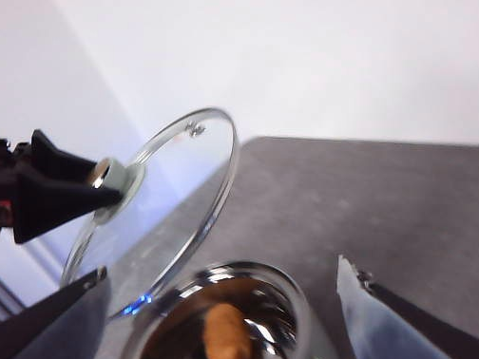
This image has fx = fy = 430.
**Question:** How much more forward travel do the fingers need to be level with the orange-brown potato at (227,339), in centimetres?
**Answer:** 30.1 cm

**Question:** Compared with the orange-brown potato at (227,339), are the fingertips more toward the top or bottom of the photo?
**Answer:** Top

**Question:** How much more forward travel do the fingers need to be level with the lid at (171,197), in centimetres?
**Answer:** 24.9 cm

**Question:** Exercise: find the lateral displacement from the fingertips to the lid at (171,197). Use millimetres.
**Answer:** Left 50 mm

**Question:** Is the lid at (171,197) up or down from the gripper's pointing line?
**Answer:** Down

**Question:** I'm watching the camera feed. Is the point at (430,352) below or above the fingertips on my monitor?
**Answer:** Below

